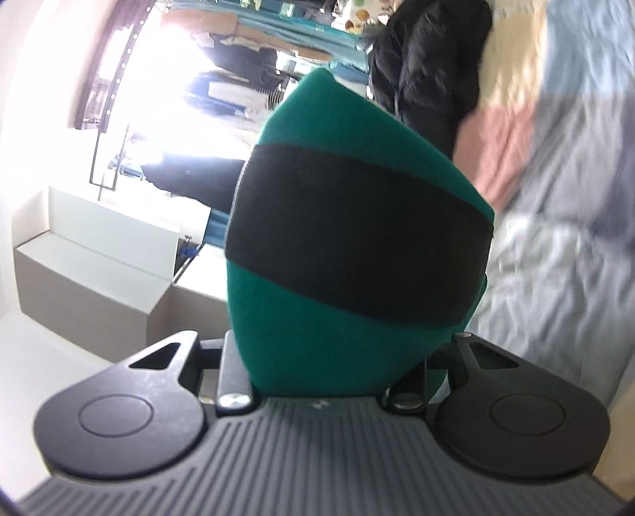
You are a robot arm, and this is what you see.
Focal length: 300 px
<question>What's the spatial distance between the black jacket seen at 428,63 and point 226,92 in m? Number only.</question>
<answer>1.03</answer>
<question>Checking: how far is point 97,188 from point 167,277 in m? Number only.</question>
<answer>0.79</answer>
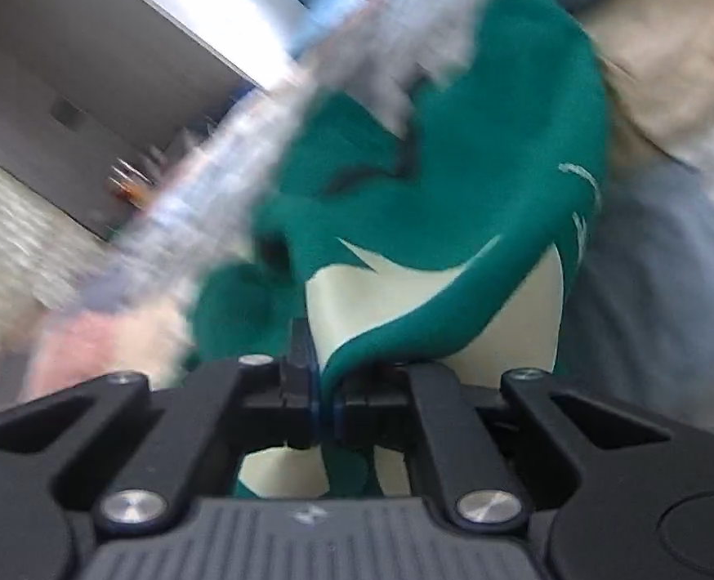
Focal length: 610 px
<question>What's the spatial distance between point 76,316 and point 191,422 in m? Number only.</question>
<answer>1.07</answer>
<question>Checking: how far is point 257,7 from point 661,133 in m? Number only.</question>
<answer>1.89</answer>
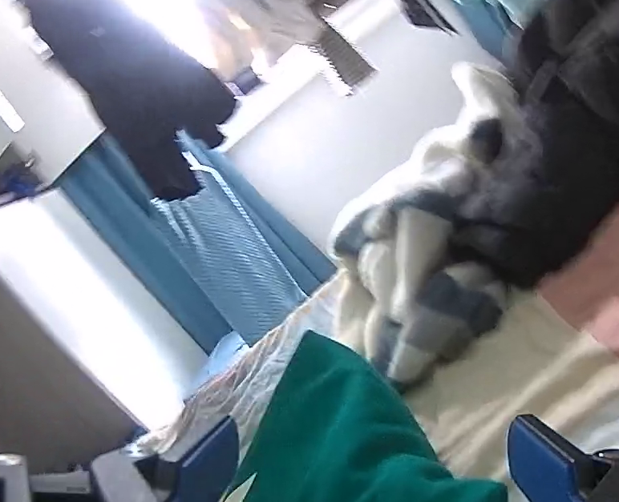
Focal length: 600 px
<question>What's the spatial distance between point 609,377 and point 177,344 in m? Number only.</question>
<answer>2.08</answer>
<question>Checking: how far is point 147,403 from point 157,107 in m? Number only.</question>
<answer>0.90</answer>
